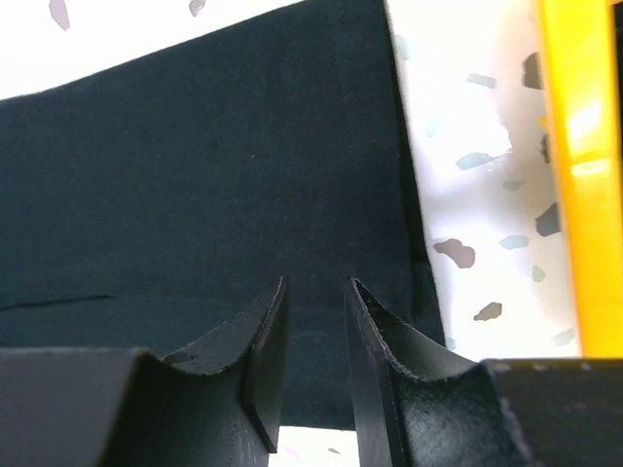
How far must the end effector move forward until its tips are level with the black cloth @ (x=224, y=162)?
(A) 13.5 centimeters
(B) 6.5 centimeters
(B) 6.5 centimeters
Should you shift left or right to be lined up with the black cloth @ (x=224, y=162)?
(A) left
(B) right
(A) left
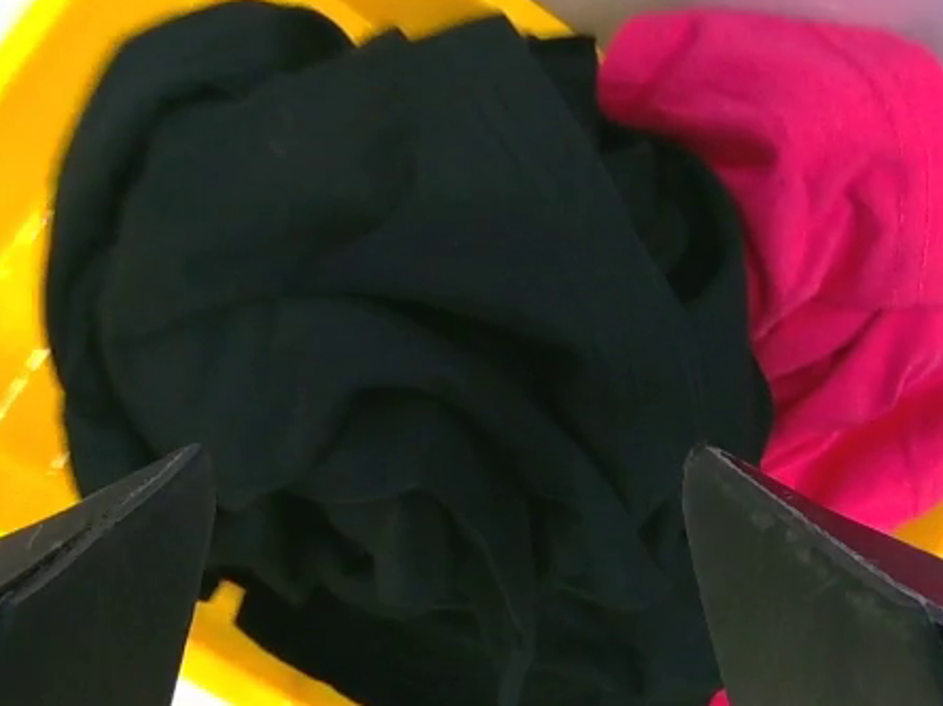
How far must the end effector move forward until its tips are level with the black cloth @ (x=435, y=304)?
(A) 3.2 centimeters
(B) 5.1 centimeters
(B) 5.1 centimeters
